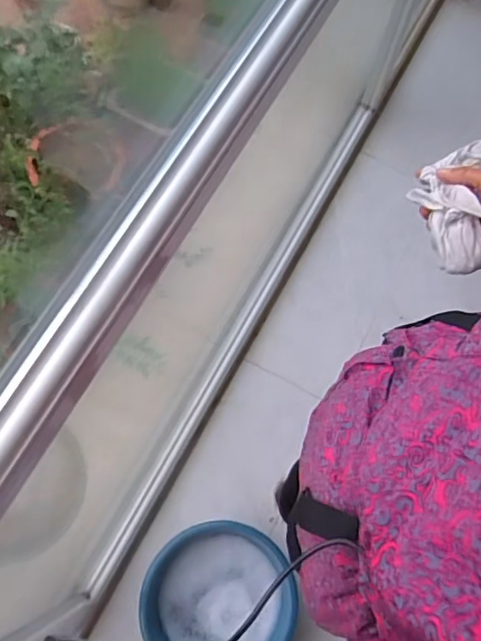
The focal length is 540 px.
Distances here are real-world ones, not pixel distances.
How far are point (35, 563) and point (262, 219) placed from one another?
45.37 inches

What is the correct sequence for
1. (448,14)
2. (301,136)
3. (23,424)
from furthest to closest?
(448,14) → (301,136) → (23,424)

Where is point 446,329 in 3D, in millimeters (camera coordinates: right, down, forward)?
(204, 9, 531)

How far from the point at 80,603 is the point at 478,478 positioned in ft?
4.206

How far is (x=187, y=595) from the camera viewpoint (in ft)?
4.401

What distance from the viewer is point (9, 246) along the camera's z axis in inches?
45.06

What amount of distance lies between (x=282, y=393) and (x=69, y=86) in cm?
94.1

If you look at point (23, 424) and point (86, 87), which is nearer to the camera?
point (23, 424)

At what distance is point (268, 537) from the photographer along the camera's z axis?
137.1cm

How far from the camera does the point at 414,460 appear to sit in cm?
35.1

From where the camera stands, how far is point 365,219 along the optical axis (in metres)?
1.828

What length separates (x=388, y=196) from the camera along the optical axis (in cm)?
184.8

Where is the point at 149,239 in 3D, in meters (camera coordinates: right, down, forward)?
(-0.083, -0.074, 0.504)

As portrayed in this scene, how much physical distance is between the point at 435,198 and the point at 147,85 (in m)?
1.351

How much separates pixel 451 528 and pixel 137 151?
5.408 ft

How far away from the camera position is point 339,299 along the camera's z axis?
1726 mm

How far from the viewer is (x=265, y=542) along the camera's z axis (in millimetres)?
1323

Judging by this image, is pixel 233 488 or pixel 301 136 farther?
pixel 301 136

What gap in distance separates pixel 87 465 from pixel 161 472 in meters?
0.194

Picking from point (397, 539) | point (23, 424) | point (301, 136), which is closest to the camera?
point (397, 539)

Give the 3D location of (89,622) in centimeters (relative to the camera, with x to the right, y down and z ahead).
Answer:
(-35.4, 70.9, 127.2)

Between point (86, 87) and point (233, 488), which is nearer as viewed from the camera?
point (233, 488)

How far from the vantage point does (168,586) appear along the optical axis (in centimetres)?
134.6
